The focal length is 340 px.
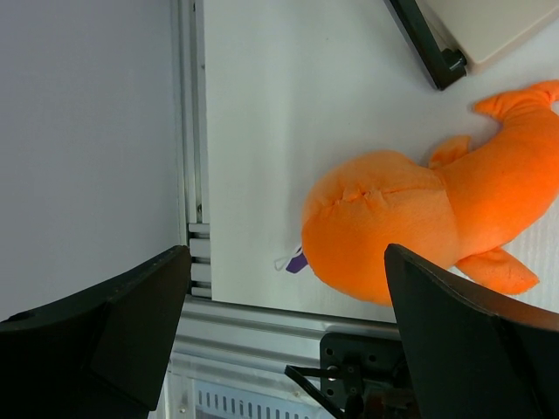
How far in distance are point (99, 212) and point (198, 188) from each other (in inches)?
4.33

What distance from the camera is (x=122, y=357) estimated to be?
0.09m

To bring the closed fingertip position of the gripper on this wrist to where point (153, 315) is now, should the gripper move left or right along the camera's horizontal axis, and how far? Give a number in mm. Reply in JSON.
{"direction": "left", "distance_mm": 43}

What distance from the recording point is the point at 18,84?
27.7 cm

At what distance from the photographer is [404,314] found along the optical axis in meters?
0.12

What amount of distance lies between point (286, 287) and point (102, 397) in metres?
0.27

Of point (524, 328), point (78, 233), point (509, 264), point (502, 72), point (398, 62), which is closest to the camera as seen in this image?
point (524, 328)

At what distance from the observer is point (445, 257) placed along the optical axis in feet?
0.72

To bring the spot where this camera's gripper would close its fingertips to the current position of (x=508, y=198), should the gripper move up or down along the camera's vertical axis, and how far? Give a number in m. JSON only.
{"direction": "up", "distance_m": 0.026}

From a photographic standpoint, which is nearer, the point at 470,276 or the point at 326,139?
the point at 470,276

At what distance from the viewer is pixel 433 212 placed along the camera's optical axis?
0.693ft

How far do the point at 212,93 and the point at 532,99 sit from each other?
28.9 cm

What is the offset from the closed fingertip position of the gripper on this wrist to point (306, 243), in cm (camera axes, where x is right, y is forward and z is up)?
(1.5, 10.4, -0.6)

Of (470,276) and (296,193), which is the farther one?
(296,193)

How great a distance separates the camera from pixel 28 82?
0.929ft

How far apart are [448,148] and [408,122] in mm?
44

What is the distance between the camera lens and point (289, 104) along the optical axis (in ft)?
1.09

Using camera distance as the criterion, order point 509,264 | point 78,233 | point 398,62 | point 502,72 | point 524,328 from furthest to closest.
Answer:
1. point 78,233
2. point 398,62
3. point 502,72
4. point 509,264
5. point 524,328

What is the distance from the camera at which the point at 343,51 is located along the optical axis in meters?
0.31

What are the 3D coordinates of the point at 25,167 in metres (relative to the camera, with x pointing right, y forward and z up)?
(-0.216, 0.282, 0.036)

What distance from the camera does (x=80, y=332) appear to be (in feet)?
0.24

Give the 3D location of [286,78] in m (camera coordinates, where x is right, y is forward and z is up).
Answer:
(0.002, 0.333, 0.128)

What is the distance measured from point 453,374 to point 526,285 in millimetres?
162

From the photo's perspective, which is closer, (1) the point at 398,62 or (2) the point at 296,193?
(1) the point at 398,62

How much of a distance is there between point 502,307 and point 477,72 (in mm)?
248

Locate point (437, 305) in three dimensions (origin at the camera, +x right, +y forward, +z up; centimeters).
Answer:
(4.4, 9.7, -2.7)

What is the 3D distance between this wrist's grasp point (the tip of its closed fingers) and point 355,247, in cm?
8.5
